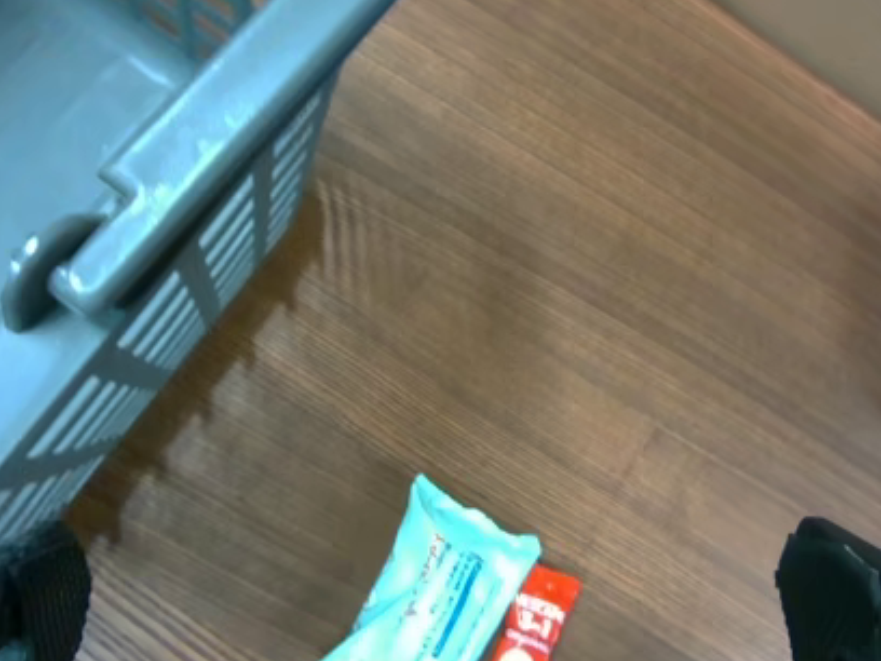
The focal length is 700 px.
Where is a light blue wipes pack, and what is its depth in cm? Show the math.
Position in the image: (458, 567)
Opposite edges: (372, 591), (480, 655)
Size in pixels = sqrt((480 - 372)^2 + (655 - 591)^2) = 126 px
Actual size: about 6.3 cm
Distance = focal length * actual size / size in pixels = 700 * 6.3 / 126 = 35.0 cm
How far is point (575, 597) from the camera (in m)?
0.388
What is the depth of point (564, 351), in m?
0.418
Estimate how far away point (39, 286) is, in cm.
13.7
